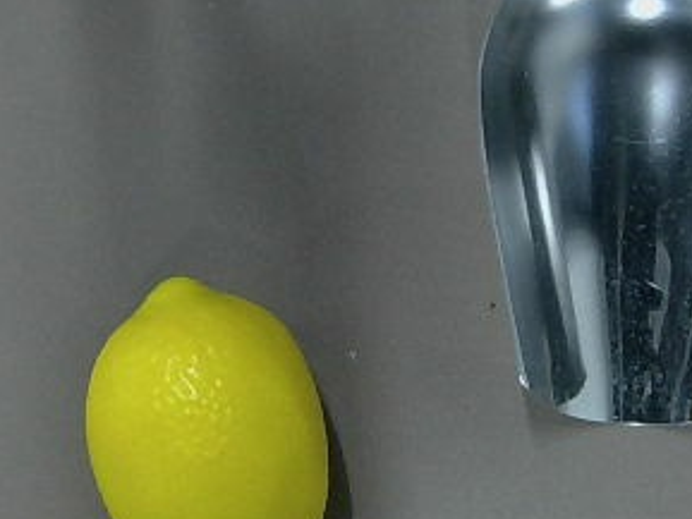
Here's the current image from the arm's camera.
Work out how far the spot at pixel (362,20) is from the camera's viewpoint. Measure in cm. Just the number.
34.6
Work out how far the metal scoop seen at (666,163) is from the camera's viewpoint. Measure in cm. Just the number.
30.0
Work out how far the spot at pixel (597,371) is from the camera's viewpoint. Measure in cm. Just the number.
32.1
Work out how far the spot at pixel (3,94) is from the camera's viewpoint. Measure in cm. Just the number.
36.1
